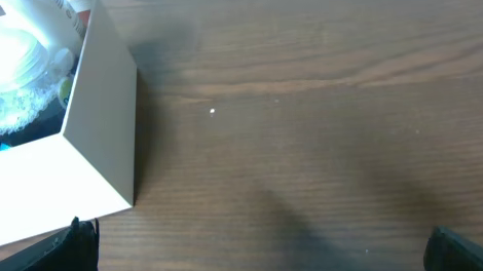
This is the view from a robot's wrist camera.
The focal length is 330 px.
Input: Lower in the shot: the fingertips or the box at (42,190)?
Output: the fingertips
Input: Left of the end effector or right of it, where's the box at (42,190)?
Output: left
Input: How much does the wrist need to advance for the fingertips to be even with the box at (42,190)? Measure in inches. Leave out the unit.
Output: 4.4
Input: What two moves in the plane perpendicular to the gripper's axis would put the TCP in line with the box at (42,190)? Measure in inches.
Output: left by 5.7, down by 2.3
